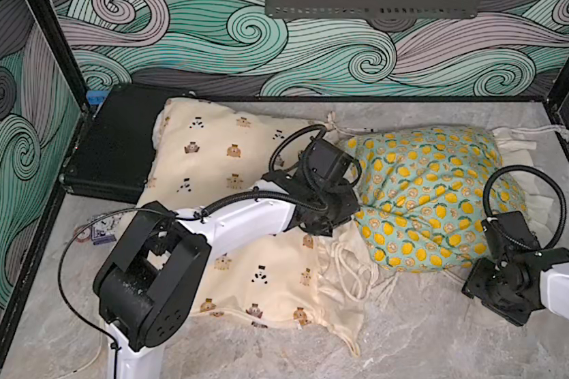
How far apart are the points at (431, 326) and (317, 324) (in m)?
0.201
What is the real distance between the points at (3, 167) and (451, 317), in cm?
88.4
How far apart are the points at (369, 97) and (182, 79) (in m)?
0.479
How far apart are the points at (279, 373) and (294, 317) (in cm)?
9.0
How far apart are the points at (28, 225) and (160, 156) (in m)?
0.338
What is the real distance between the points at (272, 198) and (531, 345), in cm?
55.5
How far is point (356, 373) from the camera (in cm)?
82.6
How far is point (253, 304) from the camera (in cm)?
85.0
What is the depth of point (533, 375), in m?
0.824
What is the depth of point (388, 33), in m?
1.155
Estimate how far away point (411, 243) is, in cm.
89.8
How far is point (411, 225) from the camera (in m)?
0.886
